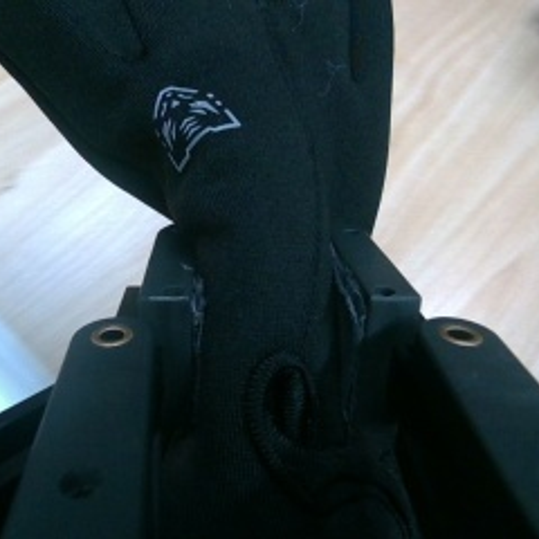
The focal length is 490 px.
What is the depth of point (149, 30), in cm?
9.6
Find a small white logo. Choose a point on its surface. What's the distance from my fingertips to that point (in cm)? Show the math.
Where the fingertips would meet: pixel (246, 248), depth ≈ 10.8 cm
Small white logo: pixel (194, 115), depth ≈ 9.5 cm
Forward = object depth - fingertip depth = 9.5 - 10.8 = -1.3 cm
Right of the fingertips ≈ -1.1 cm
Down from the fingertips ≈ -2.5 cm
Total distance = √(forward² + right² + down²) = √((-1.3)² + (-1.1)² + (-2.5)²) = 3.0 cm
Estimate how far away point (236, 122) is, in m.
0.094
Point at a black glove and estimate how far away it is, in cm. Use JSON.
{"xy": [216, 97], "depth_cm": 9.4}
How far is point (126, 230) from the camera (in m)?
0.260
